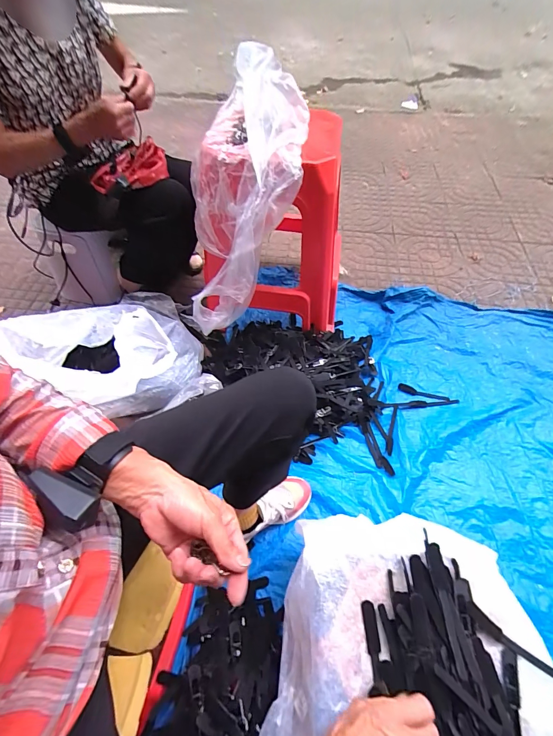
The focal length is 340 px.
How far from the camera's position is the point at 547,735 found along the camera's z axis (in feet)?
1.293

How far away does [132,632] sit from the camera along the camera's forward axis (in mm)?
422

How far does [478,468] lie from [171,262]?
4.139ft

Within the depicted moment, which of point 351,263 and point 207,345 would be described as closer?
point 207,345

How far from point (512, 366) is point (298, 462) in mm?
725

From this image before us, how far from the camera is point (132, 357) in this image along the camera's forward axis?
78.1cm

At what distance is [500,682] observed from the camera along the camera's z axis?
418 mm

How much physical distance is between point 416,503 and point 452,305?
0.693 metres

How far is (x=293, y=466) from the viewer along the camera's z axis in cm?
83.5

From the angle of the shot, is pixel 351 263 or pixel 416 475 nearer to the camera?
pixel 416 475

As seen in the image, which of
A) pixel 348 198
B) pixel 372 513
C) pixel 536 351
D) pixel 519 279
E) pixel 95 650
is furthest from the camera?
pixel 348 198

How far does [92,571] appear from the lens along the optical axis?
0.325m

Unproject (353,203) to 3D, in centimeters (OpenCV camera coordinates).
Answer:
(36.5, -78.1, 160.7)

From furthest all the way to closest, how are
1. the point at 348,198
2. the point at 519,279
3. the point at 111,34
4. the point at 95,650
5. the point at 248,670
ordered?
the point at 348,198 → the point at 519,279 → the point at 111,34 → the point at 248,670 → the point at 95,650

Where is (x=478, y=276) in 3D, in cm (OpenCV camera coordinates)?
(76.0, -34.6, 127.7)

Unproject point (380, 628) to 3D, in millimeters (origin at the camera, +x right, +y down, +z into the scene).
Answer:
(138, 345, 448)

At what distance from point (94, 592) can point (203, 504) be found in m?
0.135

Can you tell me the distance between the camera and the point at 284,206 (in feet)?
2.503

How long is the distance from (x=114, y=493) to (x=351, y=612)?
14.11 inches

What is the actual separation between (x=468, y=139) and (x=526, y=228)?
987 millimetres

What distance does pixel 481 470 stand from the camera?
0.838 m

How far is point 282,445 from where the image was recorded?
465 mm

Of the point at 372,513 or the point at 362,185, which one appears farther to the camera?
the point at 362,185
